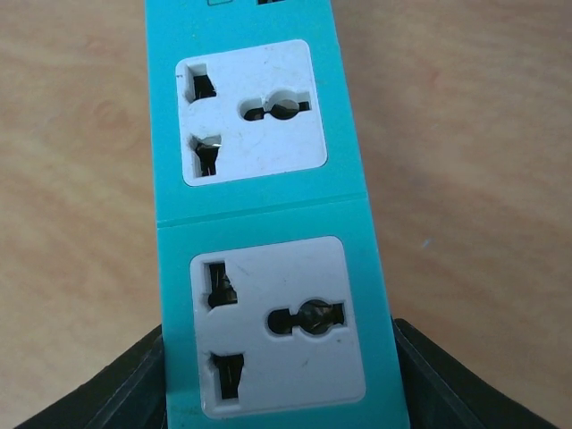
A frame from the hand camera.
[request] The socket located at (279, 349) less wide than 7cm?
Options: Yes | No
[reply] Yes
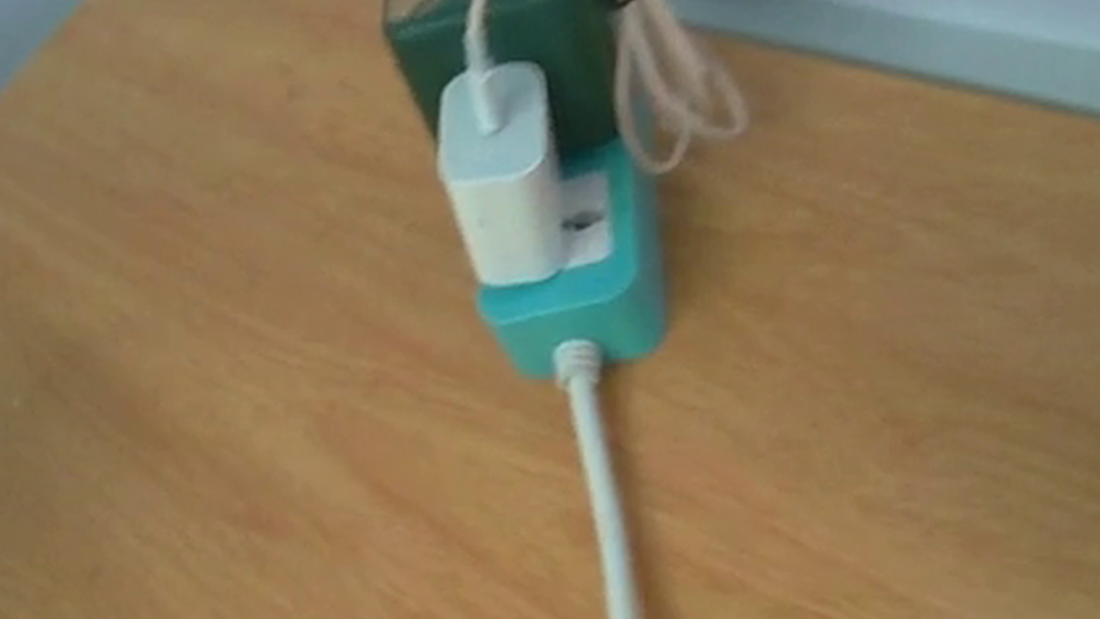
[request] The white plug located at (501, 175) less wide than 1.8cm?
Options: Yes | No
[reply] No
